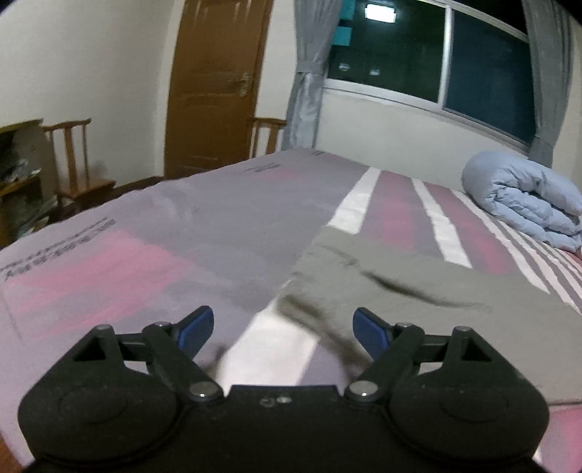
Q: What's the z-distance of point [233, 456] from the camera (centimeters)?
A: about 4.0 centimeters
Q: camera to point [299, 28] distance pls
Measure in centimeters.
A: about 127.1 centimeters
Q: Of point [107, 128] and point [144, 211], which sits deeper in the scene?
A: point [107, 128]
